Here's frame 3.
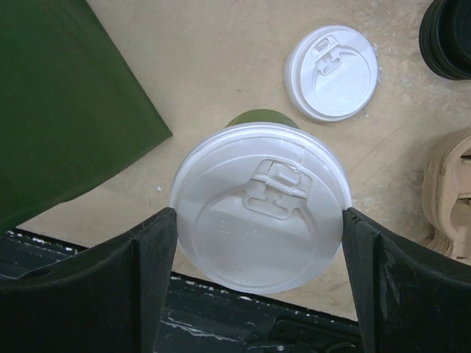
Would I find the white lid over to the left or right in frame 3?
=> Right.
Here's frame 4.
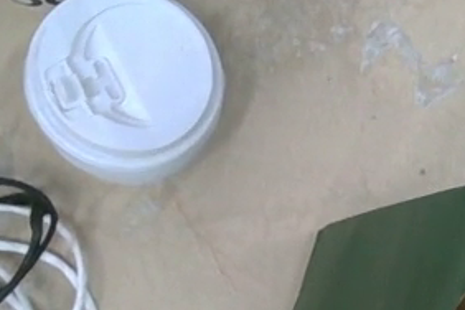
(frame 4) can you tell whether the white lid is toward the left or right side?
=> Left.
